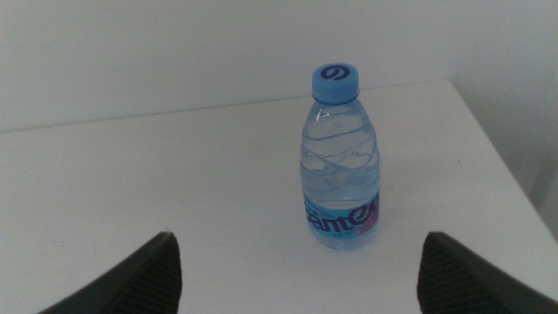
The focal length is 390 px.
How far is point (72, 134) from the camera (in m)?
0.57
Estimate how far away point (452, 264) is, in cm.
9.7
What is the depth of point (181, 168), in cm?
47.6
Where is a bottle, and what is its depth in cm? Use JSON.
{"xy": [340, 153], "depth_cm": 28.3}
